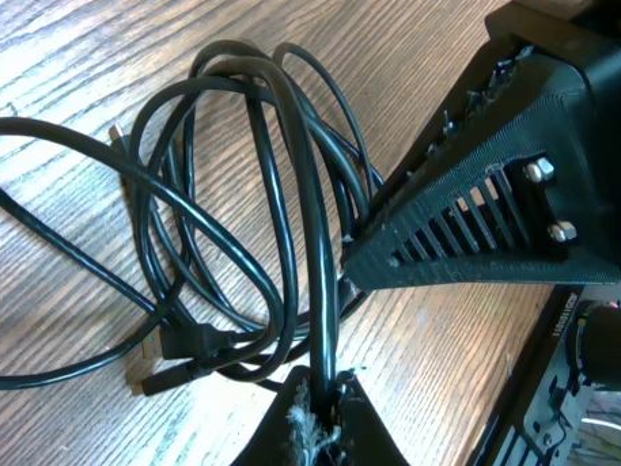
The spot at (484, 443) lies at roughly 322 millimeters from the camera.
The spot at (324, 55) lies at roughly 261 millimeters from the camera.
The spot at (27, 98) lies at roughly 185 millimeters from the camera.
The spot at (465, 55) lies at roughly 327 millimeters from the camera.
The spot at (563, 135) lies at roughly 98 millimeters from the camera.
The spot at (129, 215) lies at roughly 204 millimeters from the camera.
